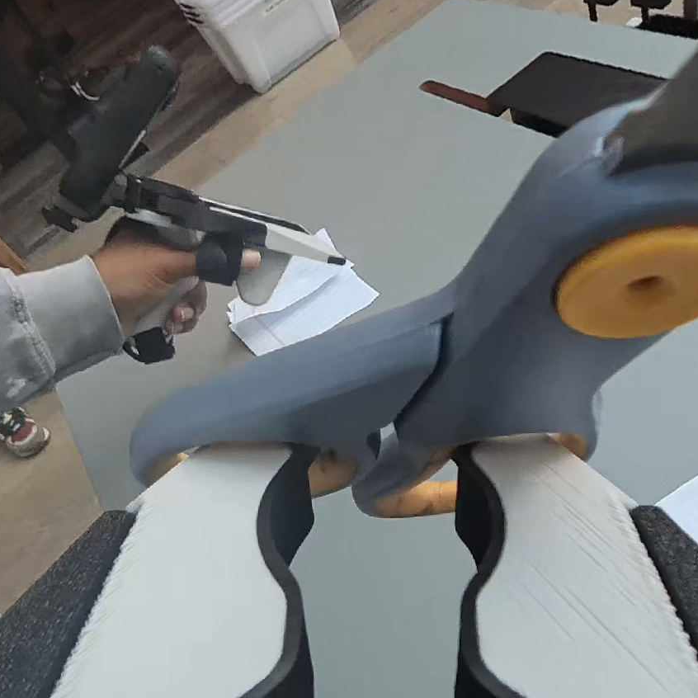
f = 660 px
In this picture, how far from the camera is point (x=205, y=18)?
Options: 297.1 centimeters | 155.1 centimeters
297.1 centimeters
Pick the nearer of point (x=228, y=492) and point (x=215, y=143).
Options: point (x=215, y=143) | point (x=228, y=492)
point (x=228, y=492)
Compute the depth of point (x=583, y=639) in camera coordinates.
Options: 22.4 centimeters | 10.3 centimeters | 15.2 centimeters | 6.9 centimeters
6.9 centimeters
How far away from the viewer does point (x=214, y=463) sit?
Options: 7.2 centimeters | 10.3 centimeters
10.3 centimeters
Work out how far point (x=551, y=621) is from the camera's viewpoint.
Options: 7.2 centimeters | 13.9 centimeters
7.2 centimeters
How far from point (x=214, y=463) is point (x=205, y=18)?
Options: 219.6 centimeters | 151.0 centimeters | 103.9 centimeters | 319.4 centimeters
319.4 centimeters
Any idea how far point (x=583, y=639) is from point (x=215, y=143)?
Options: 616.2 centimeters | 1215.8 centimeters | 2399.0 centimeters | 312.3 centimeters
312.3 centimeters
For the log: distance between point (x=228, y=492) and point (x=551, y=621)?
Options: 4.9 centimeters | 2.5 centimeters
4.9 centimeters
